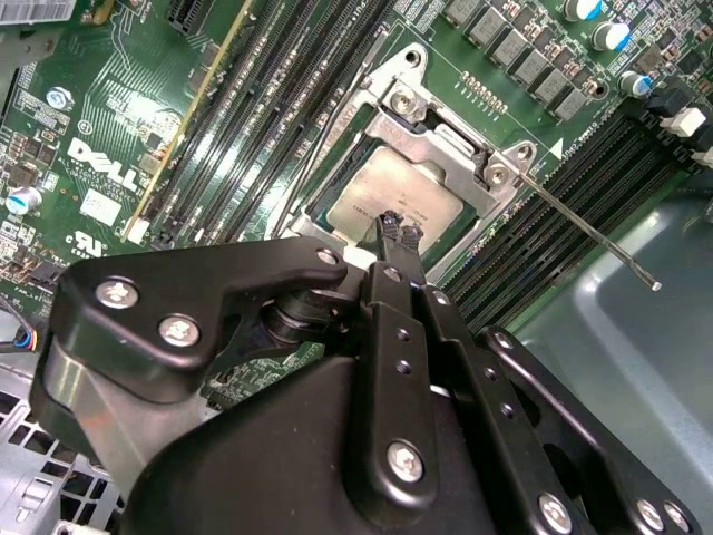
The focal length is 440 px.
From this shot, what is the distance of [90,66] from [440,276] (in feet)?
0.507

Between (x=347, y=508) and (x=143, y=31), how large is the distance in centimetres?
15.5

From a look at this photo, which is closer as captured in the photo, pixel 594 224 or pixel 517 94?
pixel 517 94

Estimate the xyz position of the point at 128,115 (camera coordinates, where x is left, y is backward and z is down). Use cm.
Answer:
(8.1, -15.7, -5.3)

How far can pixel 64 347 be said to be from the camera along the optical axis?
69 mm

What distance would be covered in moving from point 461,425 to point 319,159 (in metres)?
0.111

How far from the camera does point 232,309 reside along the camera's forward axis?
0.300 feet

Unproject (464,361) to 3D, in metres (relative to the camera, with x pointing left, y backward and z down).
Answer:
(-0.024, -0.098, 0.022)

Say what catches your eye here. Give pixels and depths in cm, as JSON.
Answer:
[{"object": "chip", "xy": [384, 198], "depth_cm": 16.9}]

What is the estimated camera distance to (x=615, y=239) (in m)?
0.190

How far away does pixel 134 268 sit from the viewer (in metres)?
0.078

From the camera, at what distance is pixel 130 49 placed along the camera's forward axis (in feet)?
0.481

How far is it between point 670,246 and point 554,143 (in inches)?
2.53

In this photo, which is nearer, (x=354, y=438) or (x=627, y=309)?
(x=354, y=438)

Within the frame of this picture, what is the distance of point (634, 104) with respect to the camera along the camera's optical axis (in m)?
0.155

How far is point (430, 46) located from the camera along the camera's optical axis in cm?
14.9

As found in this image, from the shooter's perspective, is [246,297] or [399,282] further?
[399,282]

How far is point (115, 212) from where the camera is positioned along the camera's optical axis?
6.94 inches
